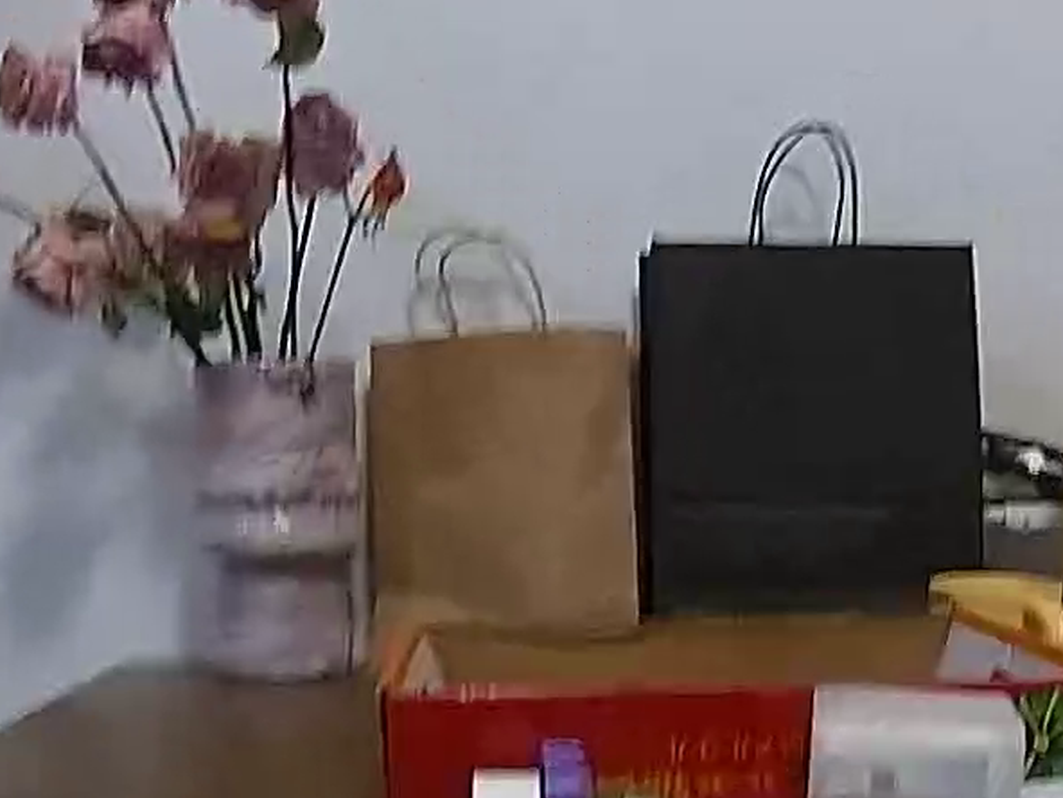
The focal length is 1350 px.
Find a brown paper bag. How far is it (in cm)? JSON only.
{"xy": [496, 443], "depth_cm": 103.5}
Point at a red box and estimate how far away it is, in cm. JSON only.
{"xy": [686, 710], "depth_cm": 55.3}
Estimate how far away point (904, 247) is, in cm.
95.5
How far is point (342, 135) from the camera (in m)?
0.896
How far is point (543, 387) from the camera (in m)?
1.031
